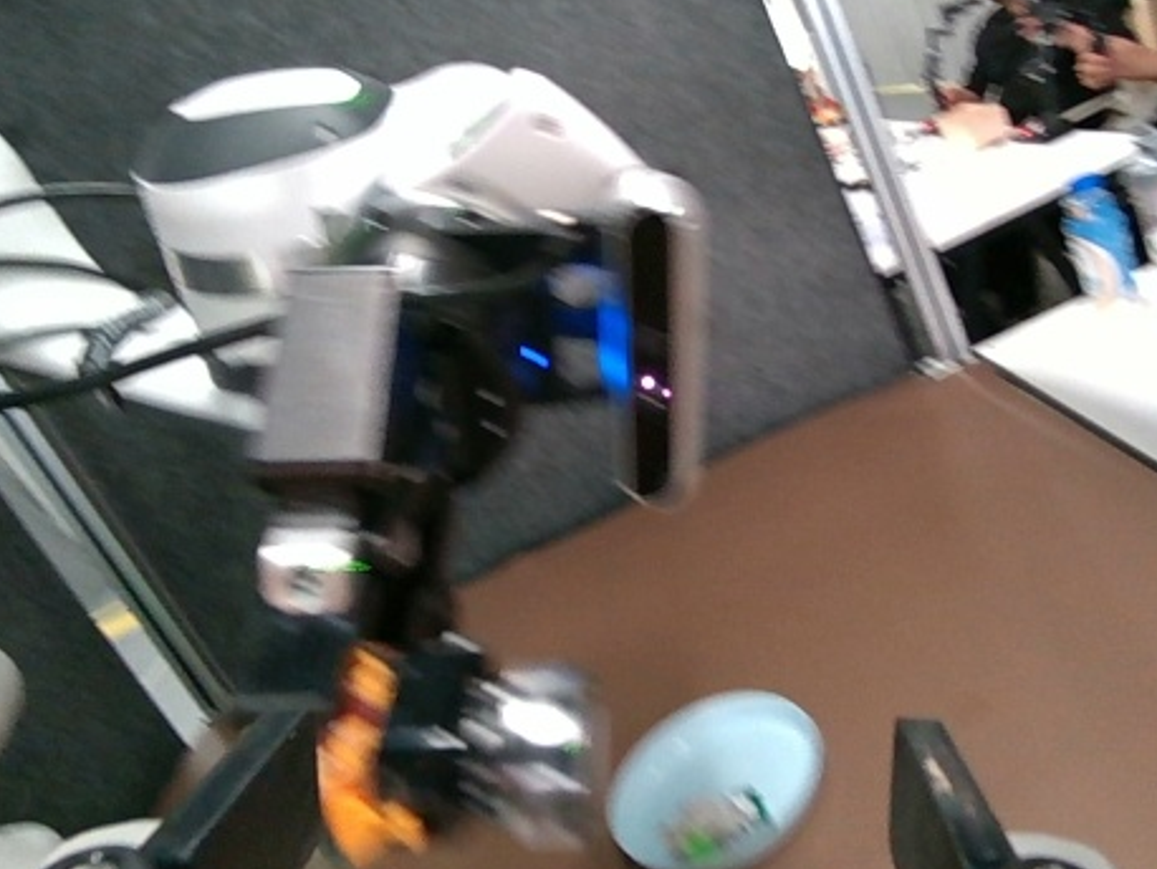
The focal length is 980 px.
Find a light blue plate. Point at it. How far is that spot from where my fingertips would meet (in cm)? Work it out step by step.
Where the fingertips would meet: at (614, 739), depth ≈ 16.4 cm
Light blue plate: at (736, 759), depth ≈ 81.3 cm
Forward = object depth - fingertip depth = 81.3 - 16.4 = 64.9 cm
Right of the fingertips ≈ 5.9 cm
Down from the fingertips ≈ 25.4 cm
Total distance = √(forward² + right² + down²) = √(64.9² + 5.9² + 25.4²) = 69.9 cm
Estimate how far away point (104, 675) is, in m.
1.331
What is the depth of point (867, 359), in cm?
144.2
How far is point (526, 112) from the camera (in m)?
0.351
